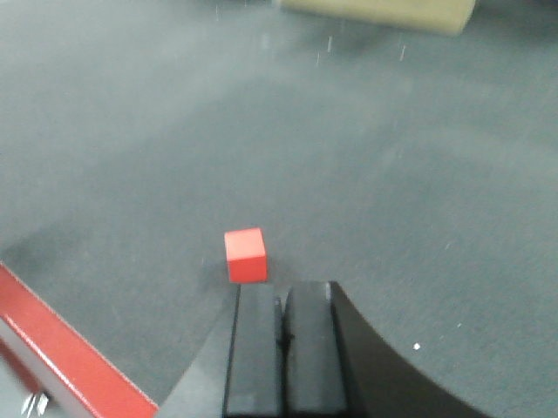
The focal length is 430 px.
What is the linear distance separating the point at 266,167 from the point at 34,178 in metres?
0.305

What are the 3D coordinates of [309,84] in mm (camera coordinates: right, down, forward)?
(59, -209, 817)

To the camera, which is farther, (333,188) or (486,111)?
(486,111)

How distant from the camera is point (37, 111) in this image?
0.746 metres

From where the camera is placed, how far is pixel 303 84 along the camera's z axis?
32.20 inches

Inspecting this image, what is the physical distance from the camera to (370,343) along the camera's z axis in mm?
90

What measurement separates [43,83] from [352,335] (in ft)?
3.039

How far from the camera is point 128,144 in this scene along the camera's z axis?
647 mm

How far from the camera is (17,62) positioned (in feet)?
3.111

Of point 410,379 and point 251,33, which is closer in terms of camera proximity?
point 410,379

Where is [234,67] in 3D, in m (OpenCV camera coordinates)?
(-0.094, -0.267, 0.902)

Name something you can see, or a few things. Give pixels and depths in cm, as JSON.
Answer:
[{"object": "red block", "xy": [246, 256], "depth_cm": 39.3}]

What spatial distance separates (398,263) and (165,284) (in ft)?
0.742

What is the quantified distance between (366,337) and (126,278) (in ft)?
1.215

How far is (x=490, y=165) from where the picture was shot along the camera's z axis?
22.60 inches

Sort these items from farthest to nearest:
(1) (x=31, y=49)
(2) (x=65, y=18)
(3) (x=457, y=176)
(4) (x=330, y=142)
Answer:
(2) (x=65, y=18) → (1) (x=31, y=49) → (4) (x=330, y=142) → (3) (x=457, y=176)

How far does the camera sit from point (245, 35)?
108.2 centimetres

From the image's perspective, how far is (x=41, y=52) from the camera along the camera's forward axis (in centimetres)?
100.1
